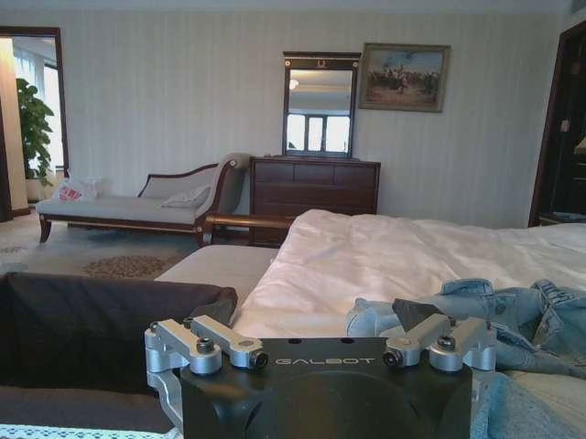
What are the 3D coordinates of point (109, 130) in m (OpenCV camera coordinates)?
(-1.969, -0.995, 3.812)

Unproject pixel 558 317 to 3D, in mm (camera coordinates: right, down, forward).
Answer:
(367, 131, 498)

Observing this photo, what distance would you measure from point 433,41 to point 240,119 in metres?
1.995

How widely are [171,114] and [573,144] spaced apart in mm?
3851

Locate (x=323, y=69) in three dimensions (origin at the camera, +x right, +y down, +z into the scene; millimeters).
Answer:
(277, -1495, 3474)

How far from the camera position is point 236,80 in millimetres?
3607

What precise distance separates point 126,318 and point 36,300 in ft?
0.532

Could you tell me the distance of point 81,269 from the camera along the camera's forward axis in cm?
265.4

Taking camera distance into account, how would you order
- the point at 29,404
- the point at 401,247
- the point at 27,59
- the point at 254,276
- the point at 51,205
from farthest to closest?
the point at 27,59 > the point at 51,205 > the point at 254,276 > the point at 401,247 > the point at 29,404

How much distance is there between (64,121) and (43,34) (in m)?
0.878

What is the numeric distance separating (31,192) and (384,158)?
4.628 m

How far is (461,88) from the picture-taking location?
3.436 meters

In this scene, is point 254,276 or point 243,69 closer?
point 254,276

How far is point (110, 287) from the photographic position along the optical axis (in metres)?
0.635

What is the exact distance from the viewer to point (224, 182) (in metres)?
3.064

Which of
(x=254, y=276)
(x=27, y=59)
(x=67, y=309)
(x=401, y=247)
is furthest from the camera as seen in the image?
(x=27, y=59)

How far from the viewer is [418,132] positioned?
3.539 metres

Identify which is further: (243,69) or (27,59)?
(27,59)

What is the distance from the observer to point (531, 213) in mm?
3506

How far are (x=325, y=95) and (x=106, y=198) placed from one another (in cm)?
238.0

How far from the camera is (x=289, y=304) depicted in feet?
2.141

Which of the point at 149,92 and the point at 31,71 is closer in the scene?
the point at 149,92

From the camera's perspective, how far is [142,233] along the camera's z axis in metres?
3.784
